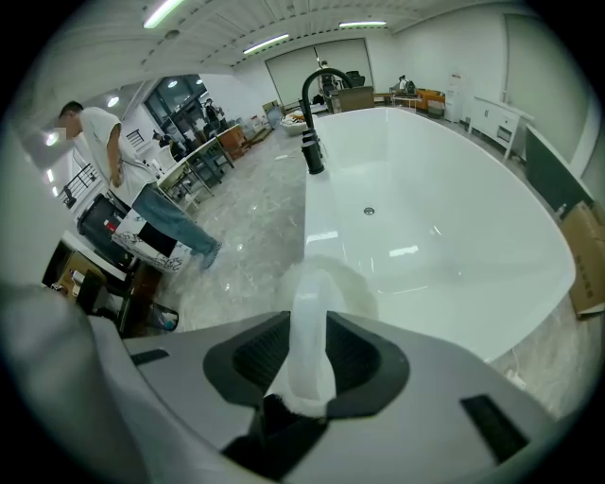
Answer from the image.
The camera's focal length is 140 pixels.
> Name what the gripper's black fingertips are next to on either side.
A white, curved object
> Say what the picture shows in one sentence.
A gripper holds a white object in front of a large white bathtub in a cluttered indoor room, while a person stands to the left.
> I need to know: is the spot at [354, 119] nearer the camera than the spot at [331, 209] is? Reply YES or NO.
NO
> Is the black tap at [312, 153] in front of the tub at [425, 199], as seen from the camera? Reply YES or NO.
YES
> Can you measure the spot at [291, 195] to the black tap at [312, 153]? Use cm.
104.7 centimetres
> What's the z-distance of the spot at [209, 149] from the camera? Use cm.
227.3 centimetres
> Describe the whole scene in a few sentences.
A fisheye view shows a bright indoor workspace with a grey marble-look floor, a large white bathtub and a black tap beside it. A grey gripper with black fingertips holds a white object in the foreground. On the left a person in a white T-shirt and jeans stands near some tables, with more furniture and equipment in the background.
